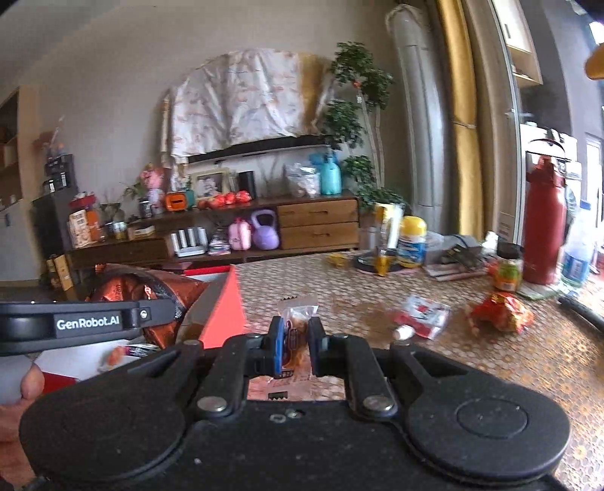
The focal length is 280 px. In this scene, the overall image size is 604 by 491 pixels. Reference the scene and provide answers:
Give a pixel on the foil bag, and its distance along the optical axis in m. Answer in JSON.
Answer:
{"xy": [125, 286], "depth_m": 0.186}

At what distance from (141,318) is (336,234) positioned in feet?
5.31

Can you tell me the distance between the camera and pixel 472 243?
57.0 centimetres

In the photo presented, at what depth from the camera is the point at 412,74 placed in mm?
1333

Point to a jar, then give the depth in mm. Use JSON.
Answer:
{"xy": [507, 270], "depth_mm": 407}

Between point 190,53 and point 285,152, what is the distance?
1114mm

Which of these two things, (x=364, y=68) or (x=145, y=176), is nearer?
(x=364, y=68)

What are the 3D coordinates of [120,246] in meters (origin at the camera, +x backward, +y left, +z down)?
(-1.834, 1.341, -0.082)

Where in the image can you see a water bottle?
[575, 260]

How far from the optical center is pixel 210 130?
5.841ft

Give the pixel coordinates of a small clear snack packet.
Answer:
(296,308)

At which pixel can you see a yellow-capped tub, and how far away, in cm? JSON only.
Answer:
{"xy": [413, 241], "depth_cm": 55.6}

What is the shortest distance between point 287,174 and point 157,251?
1066 millimetres

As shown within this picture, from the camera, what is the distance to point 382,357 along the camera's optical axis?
0.09 m

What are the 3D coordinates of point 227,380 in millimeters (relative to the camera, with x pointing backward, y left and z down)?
(-65, 18, 31)

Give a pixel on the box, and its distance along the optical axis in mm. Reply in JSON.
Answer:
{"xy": [226, 313], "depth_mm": 350}

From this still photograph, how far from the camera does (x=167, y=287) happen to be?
197mm

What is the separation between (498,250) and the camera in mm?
422

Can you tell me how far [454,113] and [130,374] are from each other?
176.0 cm

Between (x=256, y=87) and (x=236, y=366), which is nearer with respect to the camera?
(x=236, y=366)

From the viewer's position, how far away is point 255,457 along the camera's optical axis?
0.135ft

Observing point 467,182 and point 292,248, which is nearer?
point 467,182

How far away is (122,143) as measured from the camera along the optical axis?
185.3 centimetres
